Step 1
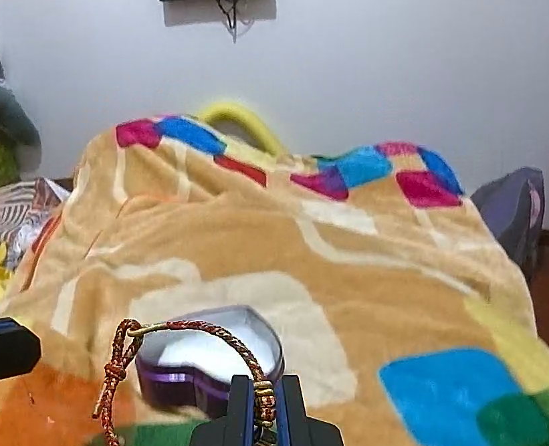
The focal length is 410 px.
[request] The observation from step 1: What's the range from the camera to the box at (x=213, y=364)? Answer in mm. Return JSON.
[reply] {"estimate_mm": 240}
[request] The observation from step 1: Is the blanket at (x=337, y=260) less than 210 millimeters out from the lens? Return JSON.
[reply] {"estimate": false}
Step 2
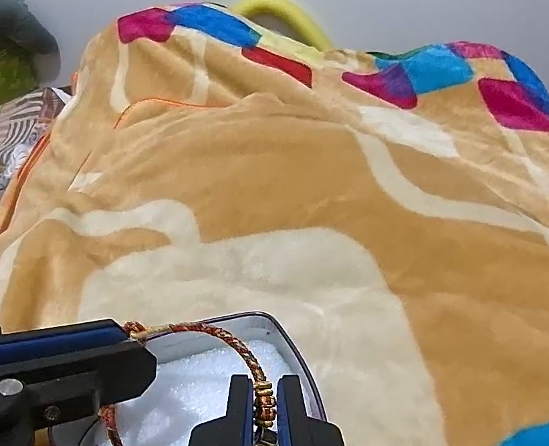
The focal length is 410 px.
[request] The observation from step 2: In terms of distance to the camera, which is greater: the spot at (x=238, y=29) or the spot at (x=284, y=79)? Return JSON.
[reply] {"estimate": "spot at (x=238, y=29)"}
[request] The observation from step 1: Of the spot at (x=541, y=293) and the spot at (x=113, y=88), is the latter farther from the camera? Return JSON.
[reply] {"estimate": true}
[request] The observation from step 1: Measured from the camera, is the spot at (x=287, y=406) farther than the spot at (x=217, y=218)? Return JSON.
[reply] {"estimate": false}
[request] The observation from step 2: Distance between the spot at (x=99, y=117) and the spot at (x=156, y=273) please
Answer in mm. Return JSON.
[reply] {"estimate_mm": 357}
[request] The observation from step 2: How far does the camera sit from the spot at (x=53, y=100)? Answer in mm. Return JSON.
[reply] {"estimate_mm": 887}
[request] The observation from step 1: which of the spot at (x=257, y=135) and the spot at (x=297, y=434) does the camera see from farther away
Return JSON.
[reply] {"estimate": "spot at (x=257, y=135)"}
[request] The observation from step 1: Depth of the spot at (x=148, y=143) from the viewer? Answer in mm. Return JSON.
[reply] {"estimate_mm": 711}
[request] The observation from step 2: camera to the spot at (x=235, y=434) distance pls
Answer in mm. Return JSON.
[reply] {"estimate_mm": 85}
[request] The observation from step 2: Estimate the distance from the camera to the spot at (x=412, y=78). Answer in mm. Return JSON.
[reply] {"estimate_mm": 585}
